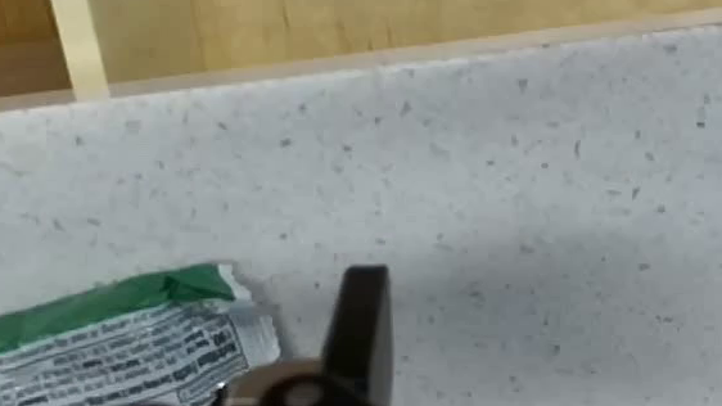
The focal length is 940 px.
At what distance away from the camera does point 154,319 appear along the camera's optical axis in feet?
0.86

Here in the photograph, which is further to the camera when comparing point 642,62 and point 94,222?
point 94,222

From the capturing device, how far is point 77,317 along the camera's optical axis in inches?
10.44

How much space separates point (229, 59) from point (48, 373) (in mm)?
188

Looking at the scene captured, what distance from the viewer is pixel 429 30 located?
396 millimetres

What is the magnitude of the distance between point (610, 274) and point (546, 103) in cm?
5.0

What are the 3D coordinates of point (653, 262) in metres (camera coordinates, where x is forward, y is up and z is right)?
(0.246, -0.016, 0.078)

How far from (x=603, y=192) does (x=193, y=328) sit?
11.8 cm

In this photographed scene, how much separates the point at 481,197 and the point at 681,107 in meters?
0.06

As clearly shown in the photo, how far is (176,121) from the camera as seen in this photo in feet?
0.85

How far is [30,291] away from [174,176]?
56 mm

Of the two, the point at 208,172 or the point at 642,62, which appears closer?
the point at 642,62

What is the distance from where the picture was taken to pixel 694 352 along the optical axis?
24.9cm

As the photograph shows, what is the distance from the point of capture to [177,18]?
0.40 meters

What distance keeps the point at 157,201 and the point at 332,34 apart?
0.16 meters

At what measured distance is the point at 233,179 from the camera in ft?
0.86

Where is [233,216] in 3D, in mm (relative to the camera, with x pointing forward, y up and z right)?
(265, -4, -35)

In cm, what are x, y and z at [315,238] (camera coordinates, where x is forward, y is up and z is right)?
(26.2, -1.0, -1.2)

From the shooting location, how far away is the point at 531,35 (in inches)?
10.06

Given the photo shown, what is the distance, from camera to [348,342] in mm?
132
